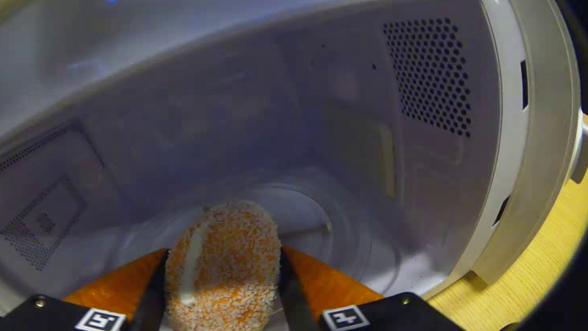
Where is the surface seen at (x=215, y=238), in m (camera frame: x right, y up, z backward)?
(-0.035, -0.039, -0.111)

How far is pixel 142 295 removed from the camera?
76 mm

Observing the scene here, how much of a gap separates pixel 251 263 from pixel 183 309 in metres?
0.040

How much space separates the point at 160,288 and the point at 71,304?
44 millimetres

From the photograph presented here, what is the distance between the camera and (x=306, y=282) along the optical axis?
0.333 ft

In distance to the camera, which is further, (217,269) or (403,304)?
(217,269)

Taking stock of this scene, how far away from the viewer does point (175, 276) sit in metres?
0.097

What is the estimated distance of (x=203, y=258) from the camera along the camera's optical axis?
104mm

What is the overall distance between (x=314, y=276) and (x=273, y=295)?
0.023m

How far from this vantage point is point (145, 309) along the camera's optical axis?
7.0cm

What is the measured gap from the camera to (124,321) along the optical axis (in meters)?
0.056

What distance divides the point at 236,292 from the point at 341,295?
0.148 feet

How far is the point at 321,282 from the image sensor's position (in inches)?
4.00

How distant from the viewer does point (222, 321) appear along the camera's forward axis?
0.302 feet

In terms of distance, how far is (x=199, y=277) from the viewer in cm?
9.9

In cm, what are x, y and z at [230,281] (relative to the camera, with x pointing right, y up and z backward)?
(-2.5, -5.9, -10.2)

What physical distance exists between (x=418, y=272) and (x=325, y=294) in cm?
9.9

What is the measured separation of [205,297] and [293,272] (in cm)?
4.2

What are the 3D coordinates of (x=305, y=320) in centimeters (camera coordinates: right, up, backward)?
(0.9, -6.5, -8.0)
